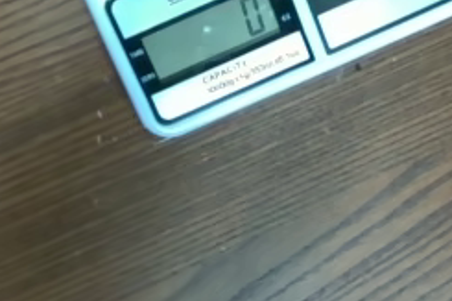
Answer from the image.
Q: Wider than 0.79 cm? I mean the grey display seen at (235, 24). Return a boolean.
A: true
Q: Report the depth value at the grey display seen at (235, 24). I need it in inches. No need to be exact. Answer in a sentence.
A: The grey display seen at (235, 24) lies at roughly 9 in from the camera.
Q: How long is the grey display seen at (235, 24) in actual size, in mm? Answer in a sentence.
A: At full length, the grey display seen at (235, 24) measures close to 51 mm.
